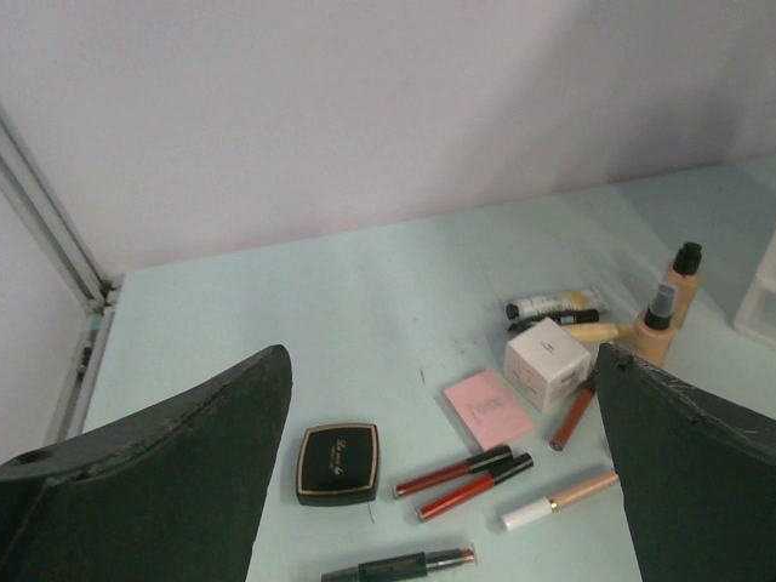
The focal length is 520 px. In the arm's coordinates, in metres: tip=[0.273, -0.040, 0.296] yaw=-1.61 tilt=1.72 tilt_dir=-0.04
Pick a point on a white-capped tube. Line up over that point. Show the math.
White-capped tube: pixel (536, 509)
Where the gripper would land: below the image
Gap right in the image ≈ 0.060 m
Gap up in the image ≈ 0.086 m
Image right, in the arm's axes = (cos(yaw), sin(yaw)) = (cos(-1.61), sin(-1.61)) = (-0.039, -0.999)
Image up, in the arm's axes = (-sin(yaw), cos(yaw)) = (0.999, -0.039)
Move = gap right × image right + gap up × image up = 0.060 × (-0.039, -0.999) + 0.086 × (0.999, -0.039) = (0.084, -0.063) m
New position = tip + move = (0.273, -0.040) + (0.084, -0.063) = (0.357, -0.103) m
Length of the move = √(0.084² + (-0.063)²) = 0.105 m
Already lined up (within 0.02 m)? 0.105 ≥ 0.02, so no
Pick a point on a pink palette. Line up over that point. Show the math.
Pink palette: pixel (485, 405)
Where the gripper would land: below the image
Gap right in the image ≈ 0.025 m
Gap up in the image ≈ 0.184 m
Image right, in the arm's axes = (cos(yaw), sin(yaw)) = (cos(-1.61), sin(-1.61)) = (-0.039, -0.999)
Image up, in the arm's axes = (-sin(yaw), cos(yaw)) = (0.999, -0.039)
Move = gap right × image right + gap up × image up = 0.025 × (-0.039, -0.999) + 0.184 × (0.999, -0.039) = (0.183, -0.032) m
New position = tip + move = (0.273, -0.040) + (0.183, -0.032) = (0.456, -0.072) m
Length of the move = √(0.183² + (-0.032)²) = 0.186 m
Already lined up (within 0.02 m)? 0.186 ≥ 0.02, so no
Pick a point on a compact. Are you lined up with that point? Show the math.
Compact: pixel (340, 454)
Where the gripper would land: below the image
Gap right in the image ≈ -0.098 m
Gap up in the image ≈ 0.131 m
Image right, in the arm's axes = (cos(yaw), sin(yaw)) = (cos(-1.61), sin(-1.61)) = (-0.039, -0.999)
Image up, in the arm's axes = (-sin(yaw), cos(yaw)) = (0.999, -0.039)
Move = gap right × image right + gap up × image up = -0.098 × (-0.039, -0.999) + 0.131 × (0.999, -0.039) = (0.135, 0.093) m
New position = tip + move = (0.273, -0.040) + (0.135, 0.093) = (0.408, 0.053) m
Length of the move = √(0.135² + 0.093²) = 0.164 m
Lined up (within 0.02 m)? 0.164 ≥ 0.02, so no
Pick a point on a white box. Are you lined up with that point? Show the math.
White box: pixel (546, 366)
Where the gripper would land: below the image
Gap right in the image ≈ 0.078 m
Gap up in the image ≈ 0.198 m
Image right, in the arm's axes = (cos(yaw), sin(yaw)) = (cos(-1.61), sin(-1.61)) = (-0.039, -0.999)
Image up, in the arm's axes = (-sin(yaw), cos(yaw)) = (0.999, -0.039)
Move = gap right × image right + gap up × image up = 0.078 × (-0.039, -0.999) + 0.198 × (0.999, -0.039) = (0.195, -0.086) m
New position = tip + move = (0.273, -0.040) + (0.195, -0.086) = (0.468, -0.126) m
Length of the move = √(0.195² + (-0.086)²) = 0.213 m
Lined up (within 0.02 m)? 0.213 ≥ 0.02, so no
